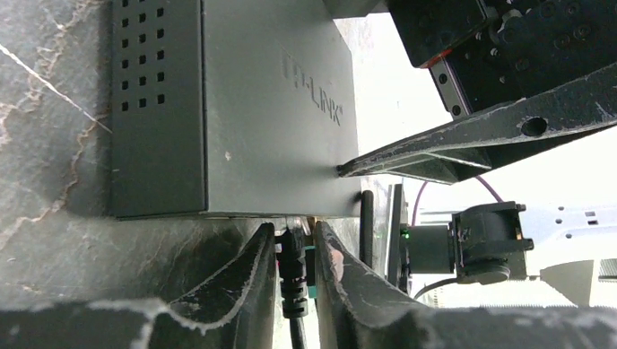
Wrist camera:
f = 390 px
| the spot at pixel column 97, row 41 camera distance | 0.091 m |
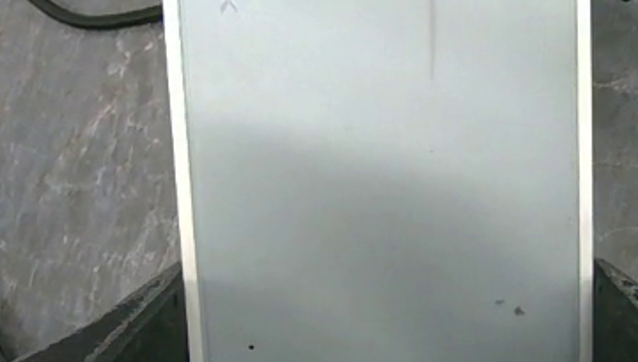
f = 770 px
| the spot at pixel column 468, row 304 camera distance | 0.127 m |
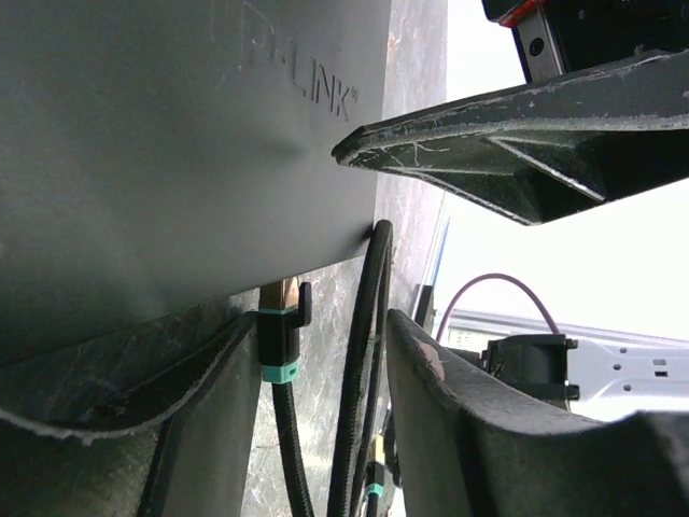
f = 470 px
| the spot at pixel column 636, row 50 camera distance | 0.146 m |
